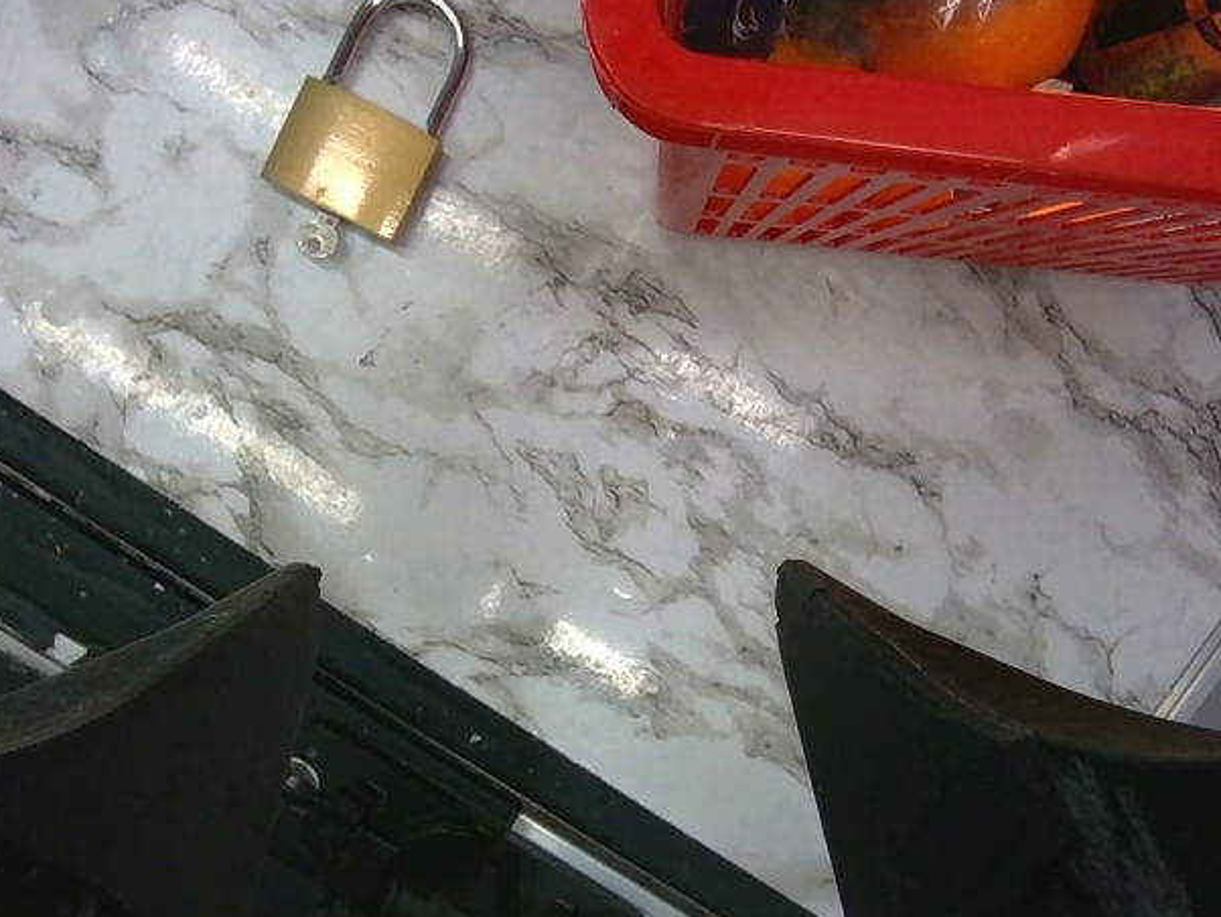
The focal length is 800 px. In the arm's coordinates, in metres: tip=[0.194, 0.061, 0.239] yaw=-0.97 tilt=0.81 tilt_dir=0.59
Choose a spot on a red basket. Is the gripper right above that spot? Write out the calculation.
Red basket: pixel (822, 157)
Going straight down, the gripper lands at: (563, 484)
Error right in the image: about 0.052 m
Error up in the image: about 0.076 m
Image right, in the arm's axes = (cos(yaw), sin(yaw)) = (cos(-0.97), sin(-0.97)) = (0.565, -0.825)
Image up, in the arm's axes = (-sin(yaw), cos(yaw)) = (0.825, 0.565)
Move = error right * image right + error up * image up = 0.052 * (0.565, -0.825) + 0.076 * (0.825, 0.565) = (0.092, 0.000) m
New position = tip + move = (0.194, 0.061) + (0.092, 0.000) = (0.286, 0.061) m
Distance to move = sqrt(0.092^2 + 0.000^2) = 0.092 m
Lined up (within 0.02 m)? 0.092 >= 0.02, so no
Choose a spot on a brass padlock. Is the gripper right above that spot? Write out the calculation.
Brass padlock: pixel (343, 153)
Going straight down, the gripper lands at: (563, 484)
Error right in the image: about -0.094 m
Error up in the image: about 0.149 m
Image right, in the arm's axes = (cos(yaw), sin(yaw)) = (cos(-0.97), sin(-0.97)) = (0.565, -0.825)
Image up, in the arm's axes = (-sin(yaw), cos(yaw)) = (0.825, 0.565)
Move = error right * image right + error up * image up = -0.094 * (0.565, -0.825) + 0.149 * (0.825, 0.565) = (0.070, 0.162) m
New position = tip + move = (0.194, 0.061) + (0.070, 0.162) = (0.264, 0.223) m
Distance to move = sqrt(0.070^2 + 0.162^2) = 0.176 m
Lined up (within 0.02 m)? 0.176 >= 0.02, so no
